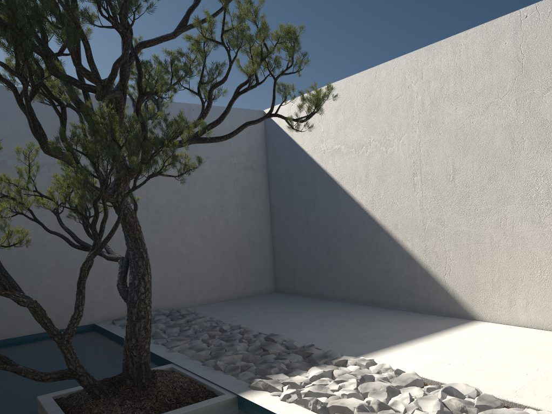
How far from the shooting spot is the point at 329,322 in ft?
16.2

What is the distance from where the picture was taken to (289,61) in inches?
109

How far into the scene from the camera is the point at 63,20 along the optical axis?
2125mm

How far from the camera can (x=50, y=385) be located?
3.58m

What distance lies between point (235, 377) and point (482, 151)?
3040mm

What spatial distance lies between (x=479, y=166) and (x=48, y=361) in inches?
172

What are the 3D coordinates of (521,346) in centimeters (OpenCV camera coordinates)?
(190, 108, 363)

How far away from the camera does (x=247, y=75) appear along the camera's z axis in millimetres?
2655

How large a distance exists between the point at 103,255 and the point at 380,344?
7.62ft

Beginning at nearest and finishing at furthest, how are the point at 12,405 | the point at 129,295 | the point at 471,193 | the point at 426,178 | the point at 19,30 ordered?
the point at 19,30 < the point at 129,295 < the point at 12,405 < the point at 471,193 < the point at 426,178

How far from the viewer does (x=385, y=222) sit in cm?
548

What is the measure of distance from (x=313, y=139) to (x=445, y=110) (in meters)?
1.99

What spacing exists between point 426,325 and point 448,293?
1.75ft

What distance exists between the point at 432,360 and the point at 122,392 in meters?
2.17

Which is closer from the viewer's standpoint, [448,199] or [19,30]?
[19,30]

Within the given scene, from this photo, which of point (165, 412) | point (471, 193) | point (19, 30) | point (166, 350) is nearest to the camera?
point (19, 30)

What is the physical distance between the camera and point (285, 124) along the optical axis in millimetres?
6913

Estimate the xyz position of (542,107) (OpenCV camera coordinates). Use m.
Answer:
(2.23, -0.83, 4.08)

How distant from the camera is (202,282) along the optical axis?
6565mm

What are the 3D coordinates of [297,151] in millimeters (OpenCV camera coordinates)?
(300, -758, 6717)

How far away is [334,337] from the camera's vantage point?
4268mm

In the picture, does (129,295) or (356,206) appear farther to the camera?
(356,206)

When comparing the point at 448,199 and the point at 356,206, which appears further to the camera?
the point at 356,206
